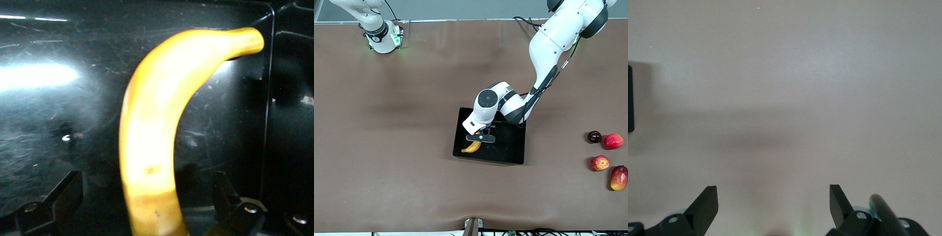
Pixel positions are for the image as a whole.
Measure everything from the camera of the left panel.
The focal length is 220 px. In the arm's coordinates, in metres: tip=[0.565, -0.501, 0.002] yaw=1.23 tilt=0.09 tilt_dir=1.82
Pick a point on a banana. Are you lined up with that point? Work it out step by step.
Banana: at (154, 133)
Where the gripper would land: (147, 184)
Offset right in the picture ≈ 0.004 m
Offset up in the picture ≈ 0.045 m
Picture right, in the arm's axes = (cos(yaw), sin(yaw)) = (cos(1.23), sin(1.23)) = (0.334, 0.942)
Picture up, in the arm's axes = (-sin(yaw), cos(yaw)) = (-0.942, 0.334)
Move = offset right * picture right + offset up * picture up = 0.004 * (0.334, 0.942) + 0.045 * (-0.942, 0.334) = (-0.041, 0.019) m
Goal = tip + move = (0.565, -0.501) + (-0.041, 0.019) = (0.524, -0.482) m
Distance to move = sqrt((-0.041)^2 + 0.019^2) = 0.045 m
Lined up (within 0.02 m)? 0.045 >= 0.02, so no
